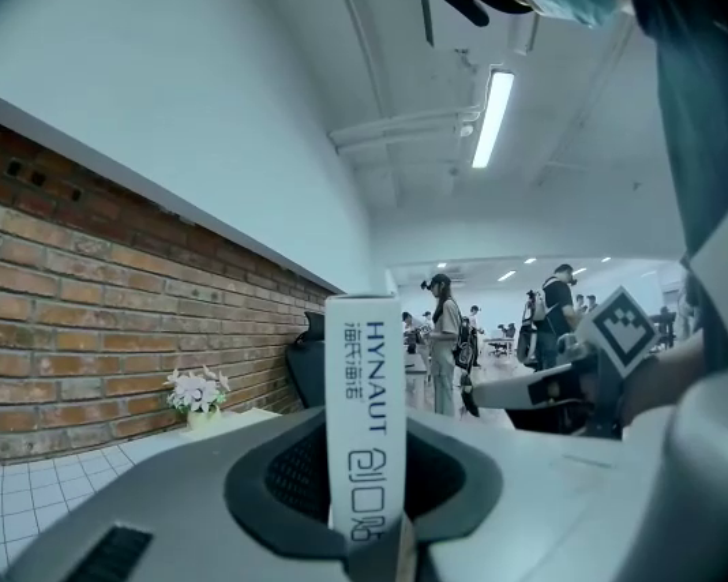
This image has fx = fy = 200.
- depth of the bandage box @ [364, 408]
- 0.2 feet
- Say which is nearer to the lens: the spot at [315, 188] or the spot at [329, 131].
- The spot at [315, 188]
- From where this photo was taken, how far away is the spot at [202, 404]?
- 1.4 feet
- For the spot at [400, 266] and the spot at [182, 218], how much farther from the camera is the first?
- 8.9 feet
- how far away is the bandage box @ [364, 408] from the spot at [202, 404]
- 2.1 feet
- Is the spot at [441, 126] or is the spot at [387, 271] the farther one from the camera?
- The spot at [387, 271]
